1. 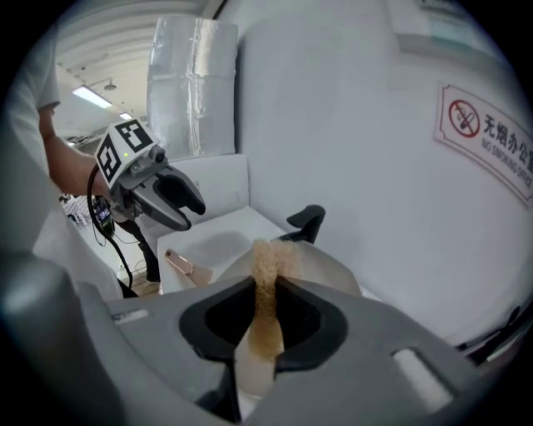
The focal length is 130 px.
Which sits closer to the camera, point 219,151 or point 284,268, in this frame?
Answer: point 284,268
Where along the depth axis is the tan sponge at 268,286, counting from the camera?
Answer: 9.6cm
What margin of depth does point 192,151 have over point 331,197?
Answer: 14.1cm
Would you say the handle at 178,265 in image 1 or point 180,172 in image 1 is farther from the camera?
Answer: the handle at 178,265 in image 1
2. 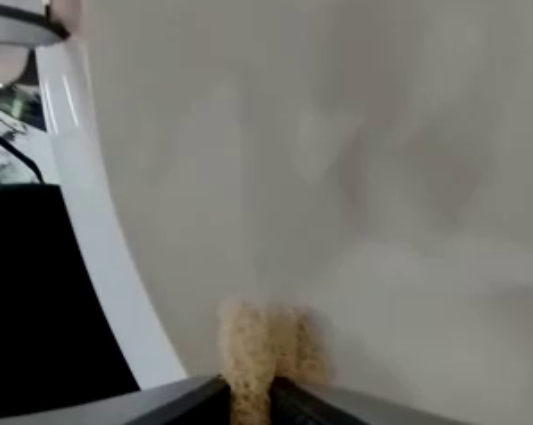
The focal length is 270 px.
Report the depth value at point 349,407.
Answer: 6.6cm
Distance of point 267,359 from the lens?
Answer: 9.6cm
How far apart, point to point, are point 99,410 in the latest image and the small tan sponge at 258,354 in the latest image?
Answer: 6.0cm
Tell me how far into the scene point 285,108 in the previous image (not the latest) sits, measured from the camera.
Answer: 31.6cm
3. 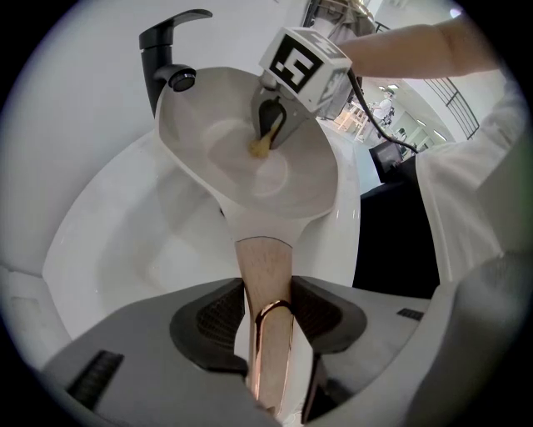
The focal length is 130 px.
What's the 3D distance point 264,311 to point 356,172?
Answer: 31.6cm
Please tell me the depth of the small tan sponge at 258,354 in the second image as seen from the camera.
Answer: 9.7cm
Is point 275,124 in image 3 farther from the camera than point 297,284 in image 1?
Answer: yep
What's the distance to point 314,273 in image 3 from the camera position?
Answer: 14.8cm
